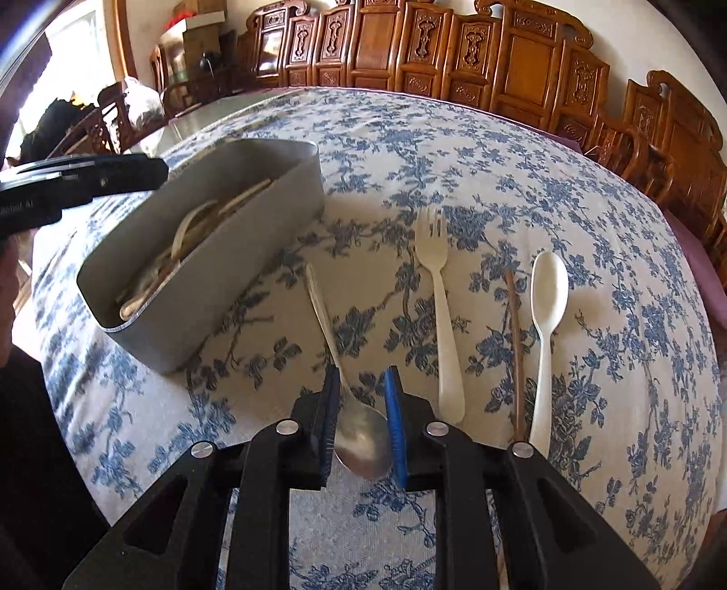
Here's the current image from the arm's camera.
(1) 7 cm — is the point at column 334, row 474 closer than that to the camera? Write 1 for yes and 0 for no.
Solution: 0
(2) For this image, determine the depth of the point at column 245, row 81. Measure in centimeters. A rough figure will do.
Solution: 128
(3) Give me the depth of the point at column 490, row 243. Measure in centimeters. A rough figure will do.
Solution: 21
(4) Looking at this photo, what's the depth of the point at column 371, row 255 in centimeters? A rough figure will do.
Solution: 20
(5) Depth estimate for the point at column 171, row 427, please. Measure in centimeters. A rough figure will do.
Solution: 13
